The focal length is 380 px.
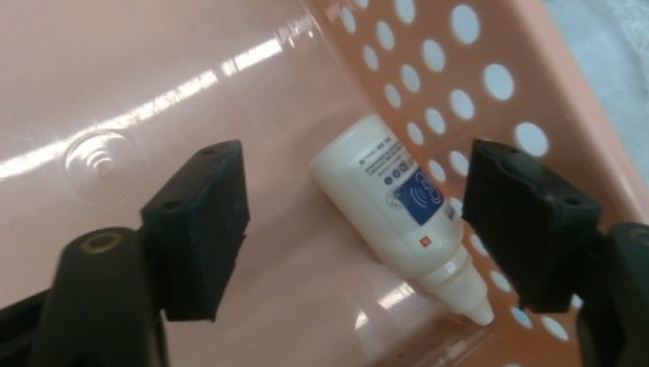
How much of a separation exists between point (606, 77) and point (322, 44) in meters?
0.13

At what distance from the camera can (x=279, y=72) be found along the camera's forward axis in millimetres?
145

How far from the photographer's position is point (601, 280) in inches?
2.55

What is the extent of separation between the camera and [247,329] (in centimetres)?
13.7

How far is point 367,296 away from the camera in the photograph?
0.14m

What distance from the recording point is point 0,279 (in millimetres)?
127

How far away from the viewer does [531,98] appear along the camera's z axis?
0.08 meters

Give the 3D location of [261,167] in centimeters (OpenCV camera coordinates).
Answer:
(-2.3, -0.6, 14.2)

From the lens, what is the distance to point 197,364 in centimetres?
13.4

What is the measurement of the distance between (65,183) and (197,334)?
0.07m

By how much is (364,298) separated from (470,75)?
8.9cm

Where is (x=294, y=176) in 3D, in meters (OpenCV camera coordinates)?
(-0.011, -0.003, 0.143)

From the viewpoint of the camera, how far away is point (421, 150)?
130mm

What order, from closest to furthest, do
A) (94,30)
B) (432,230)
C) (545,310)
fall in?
(545,310) → (432,230) → (94,30)

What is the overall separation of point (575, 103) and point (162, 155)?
0.12 metres

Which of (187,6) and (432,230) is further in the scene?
(187,6)

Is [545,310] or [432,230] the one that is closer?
[545,310]

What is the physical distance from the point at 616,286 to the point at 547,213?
0.62 inches

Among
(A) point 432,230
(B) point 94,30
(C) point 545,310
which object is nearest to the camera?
(C) point 545,310

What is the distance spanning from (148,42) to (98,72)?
0.02m

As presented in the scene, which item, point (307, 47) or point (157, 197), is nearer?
point (157, 197)

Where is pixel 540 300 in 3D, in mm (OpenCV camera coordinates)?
(43, 23, 73)

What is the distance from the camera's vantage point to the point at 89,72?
13.7 cm
